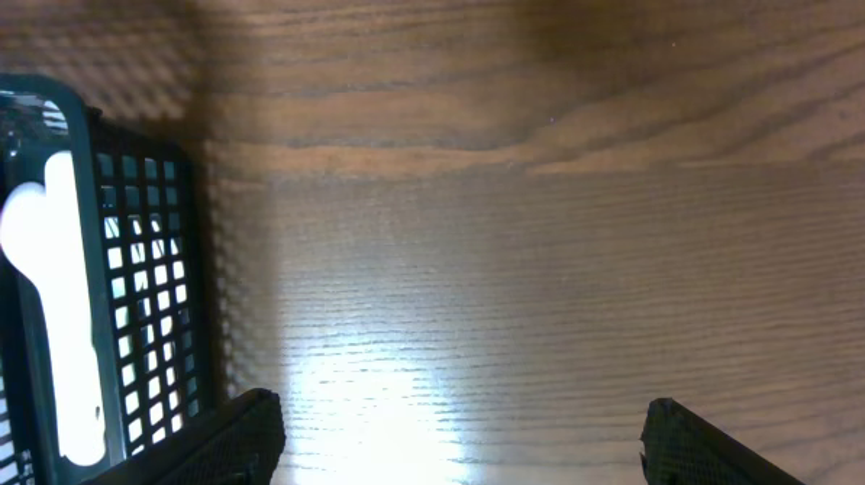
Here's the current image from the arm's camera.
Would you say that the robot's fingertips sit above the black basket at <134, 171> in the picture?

No.

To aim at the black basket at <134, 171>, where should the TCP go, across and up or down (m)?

About 0.138 m to the left and 0.023 m up.

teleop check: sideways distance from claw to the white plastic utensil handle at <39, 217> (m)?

Just about 0.220 m to the left.

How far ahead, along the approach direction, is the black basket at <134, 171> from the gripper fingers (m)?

Approximately 0.121 m.

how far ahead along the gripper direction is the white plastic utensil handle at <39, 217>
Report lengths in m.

Close to 0.157 m.

